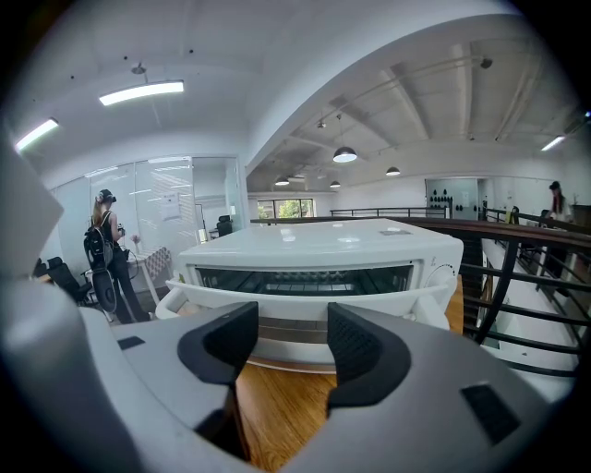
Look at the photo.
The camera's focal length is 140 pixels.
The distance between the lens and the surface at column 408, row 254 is 13 cm.
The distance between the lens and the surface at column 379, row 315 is 6 cm.
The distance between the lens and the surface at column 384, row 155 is 429 cm.
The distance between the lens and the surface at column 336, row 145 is 422 cm.
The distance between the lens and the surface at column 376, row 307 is 10 cm.
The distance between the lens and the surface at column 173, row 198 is 212 cm.
